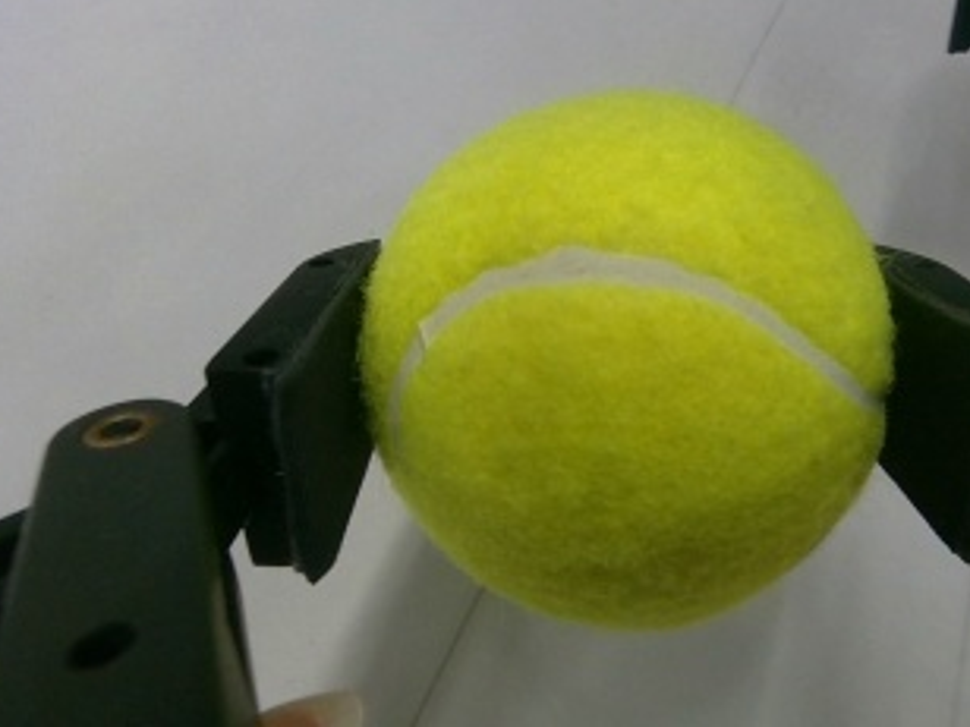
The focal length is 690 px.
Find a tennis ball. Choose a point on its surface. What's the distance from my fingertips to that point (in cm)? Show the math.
Where the fingertips would meet: at (600, 320), depth ≈ 10.8 cm
Tennis ball: at (628, 328), depth ≈ 5.5 cm
Forward = object depth - fingertip depth = 5.5 - 10.8 = -5.3 cm
Right of the fingertips ≈ 0.0 cm
Down from the fingertips ≈ 0.3 cm
Straight-line distance = sqrt(forward^2 + right^2 + down^2) = sqrt((-5.3)^2 + 0.0^2 + 0.3^2) = 5.3 cm
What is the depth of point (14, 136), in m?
0.16
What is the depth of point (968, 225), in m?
0.20
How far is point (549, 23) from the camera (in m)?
0.21
